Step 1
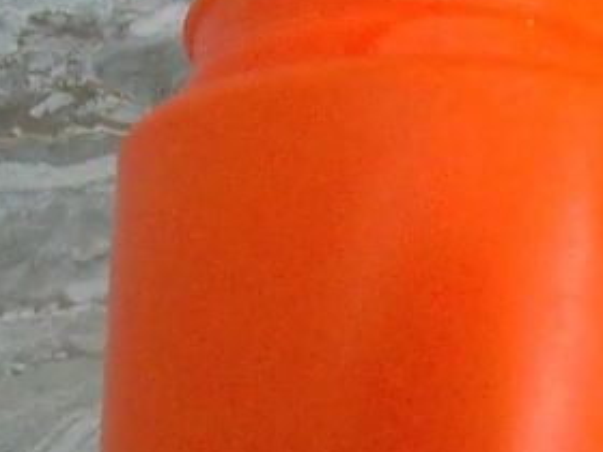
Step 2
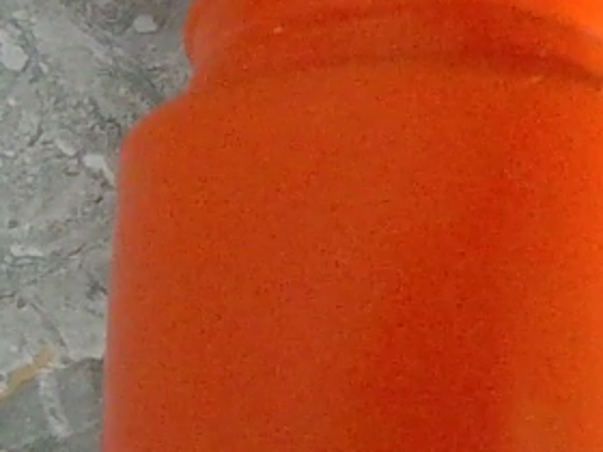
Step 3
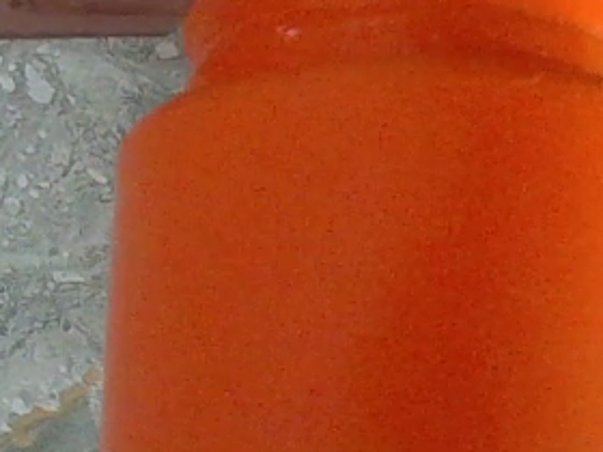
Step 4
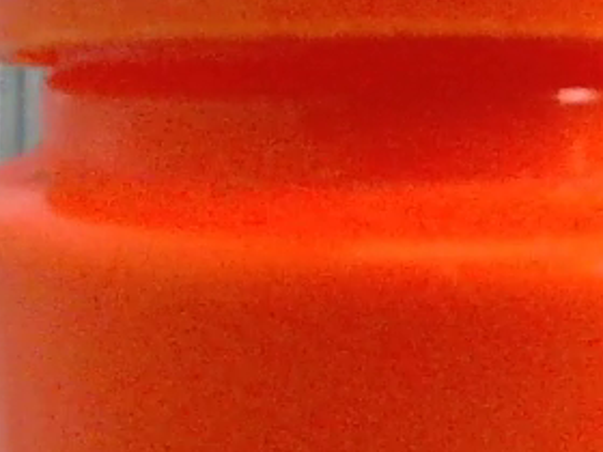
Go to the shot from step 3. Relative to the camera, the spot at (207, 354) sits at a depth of 6.1 centimetres.
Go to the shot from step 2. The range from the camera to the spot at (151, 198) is 7.0 centimetres.
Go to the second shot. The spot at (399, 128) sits 6.1 centimetres from the camera.
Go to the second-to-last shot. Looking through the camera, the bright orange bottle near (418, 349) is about 5.7 centimetres away.
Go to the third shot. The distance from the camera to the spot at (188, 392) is 6.1 centimetres.
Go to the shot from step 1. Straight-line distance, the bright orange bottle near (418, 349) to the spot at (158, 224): 2.2 centimetres.
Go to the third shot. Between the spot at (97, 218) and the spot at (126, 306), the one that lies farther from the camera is the spot at (97, 218).
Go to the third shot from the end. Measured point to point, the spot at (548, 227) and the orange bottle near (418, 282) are 1.0 centimetres apart.
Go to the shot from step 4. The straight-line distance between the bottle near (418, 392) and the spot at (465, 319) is 0.5 centimetres.
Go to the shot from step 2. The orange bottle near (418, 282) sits 5.9 centimetres from the camera.
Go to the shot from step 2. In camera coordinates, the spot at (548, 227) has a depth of 6.0 centimetres.
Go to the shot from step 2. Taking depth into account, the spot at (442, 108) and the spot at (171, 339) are 2.7 centimetres apart.
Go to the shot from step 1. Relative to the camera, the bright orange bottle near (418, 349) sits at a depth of 5.3 centimetres.
